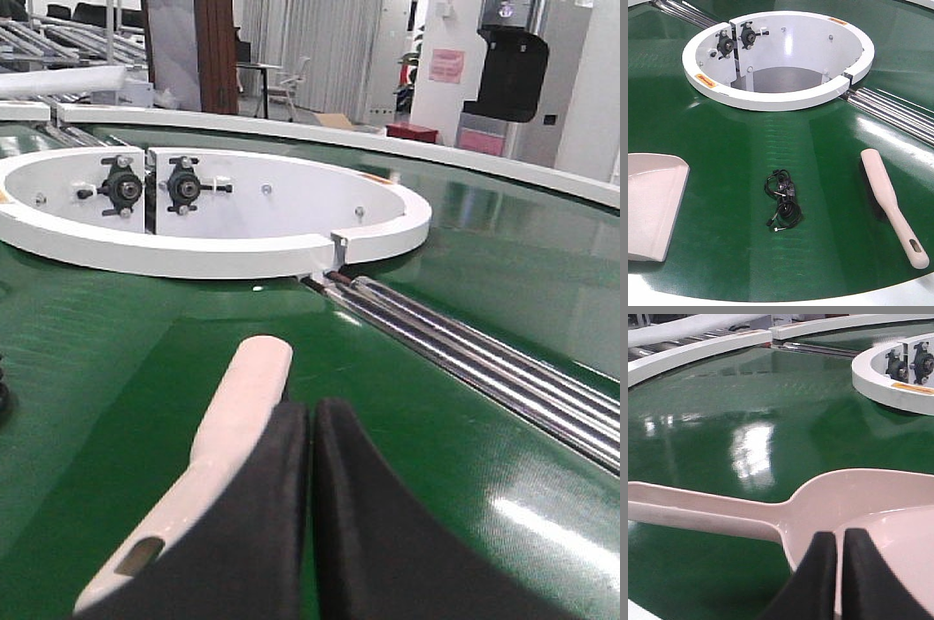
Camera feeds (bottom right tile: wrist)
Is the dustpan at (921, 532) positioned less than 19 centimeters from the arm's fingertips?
No.
